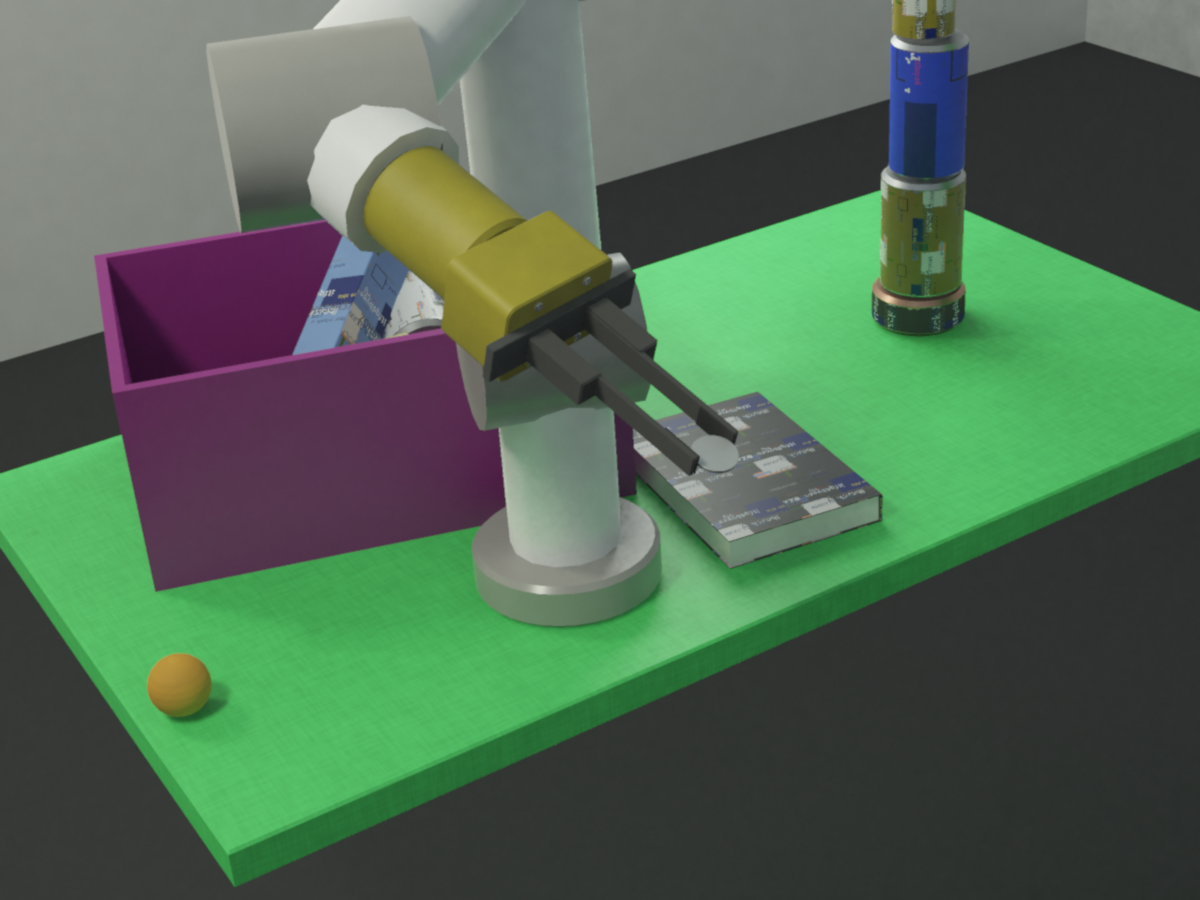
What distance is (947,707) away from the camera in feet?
8.586

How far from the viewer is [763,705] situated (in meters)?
2.646

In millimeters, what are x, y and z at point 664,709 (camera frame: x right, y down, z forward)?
(91, 367, 2652)

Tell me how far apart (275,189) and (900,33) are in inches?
29.34

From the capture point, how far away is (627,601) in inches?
52.87

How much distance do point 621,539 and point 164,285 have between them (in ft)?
1.549

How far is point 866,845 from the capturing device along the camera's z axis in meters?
2.384

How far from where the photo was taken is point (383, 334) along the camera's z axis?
1.490m

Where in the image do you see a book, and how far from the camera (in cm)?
(764, 487), 144.3 cm

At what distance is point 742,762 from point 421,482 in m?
1.223

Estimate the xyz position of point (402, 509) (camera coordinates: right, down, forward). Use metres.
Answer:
(-0.151, 0.046, 1.439)

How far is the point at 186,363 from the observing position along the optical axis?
63.16 inches

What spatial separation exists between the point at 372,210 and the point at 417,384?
0.392 metres

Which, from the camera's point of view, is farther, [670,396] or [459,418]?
[459,418]

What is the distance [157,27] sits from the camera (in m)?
3.664

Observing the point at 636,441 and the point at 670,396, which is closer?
the point at 670,396

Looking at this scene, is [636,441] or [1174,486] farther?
[1174,486]

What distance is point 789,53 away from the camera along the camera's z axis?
4543 millimetres
